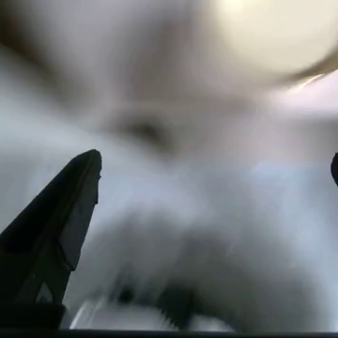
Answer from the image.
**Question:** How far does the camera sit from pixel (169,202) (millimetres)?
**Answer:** Looks like 717mm.

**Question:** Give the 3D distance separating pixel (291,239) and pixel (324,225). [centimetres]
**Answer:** Around 7.3cm, point to point.

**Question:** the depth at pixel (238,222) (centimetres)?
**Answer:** That's 66.2cm.

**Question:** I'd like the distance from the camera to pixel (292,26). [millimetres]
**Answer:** 275mm from the camera.

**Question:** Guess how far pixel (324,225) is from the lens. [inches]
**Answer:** Maybe 23.7in.

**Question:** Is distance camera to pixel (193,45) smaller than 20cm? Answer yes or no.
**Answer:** No

